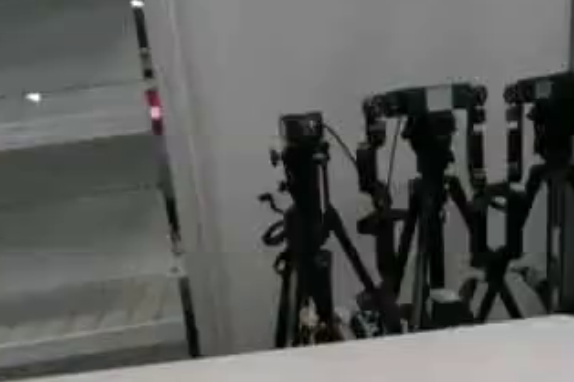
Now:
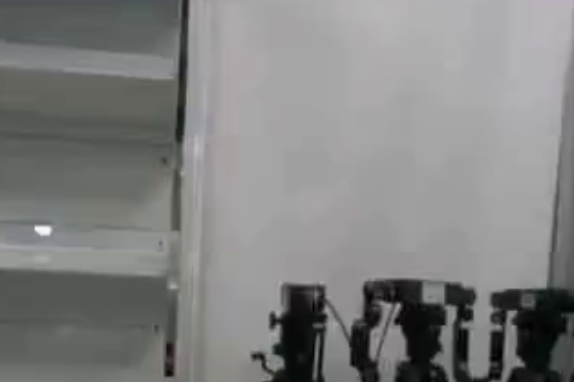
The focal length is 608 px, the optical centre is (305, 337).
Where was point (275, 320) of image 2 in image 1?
[276, 157]
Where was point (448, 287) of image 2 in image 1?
[455, 89]
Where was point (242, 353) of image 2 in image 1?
[249, 195]
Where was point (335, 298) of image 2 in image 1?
[335, 123]
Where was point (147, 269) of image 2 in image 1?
[134, 127]
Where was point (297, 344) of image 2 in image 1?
[302, 179]
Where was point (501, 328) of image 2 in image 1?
[517, 124]
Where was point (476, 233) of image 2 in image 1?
[483, 18]
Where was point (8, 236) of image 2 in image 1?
out of view
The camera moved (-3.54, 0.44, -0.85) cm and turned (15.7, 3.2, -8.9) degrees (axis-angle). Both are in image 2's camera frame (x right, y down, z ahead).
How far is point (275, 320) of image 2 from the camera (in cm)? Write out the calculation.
Same point in image 1: (276, 157)
Lens distortion: small
Corrected for the turn = (276, 157) rotated by (-15.7, -3.2, 8.9) degrees = (258, 323)
Shift in x = 258 - 275 = -17 px
Pixels from centre = 258 - 305 = -47 px
Depth = (focal length * move right - pixels from centre * move ahead) / shift = (608 * (-3.54) - (-47) * (-0.85)) / (-17) = (-2152.32 - 39.95) / (-17) = -2192.27 / (-17) = 129.0 cm
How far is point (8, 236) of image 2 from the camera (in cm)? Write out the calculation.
Same point in image 1: out of view, so can't triangulate
Estimated depth ≈ 138.0 cm
